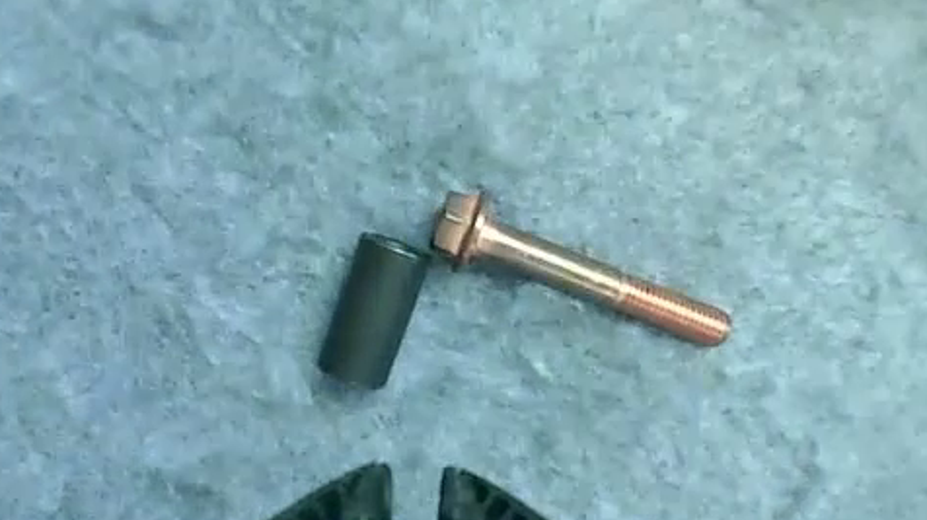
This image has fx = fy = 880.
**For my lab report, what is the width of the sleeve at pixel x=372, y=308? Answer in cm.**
1.8 cm

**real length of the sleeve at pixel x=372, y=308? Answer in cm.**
3.7 cm

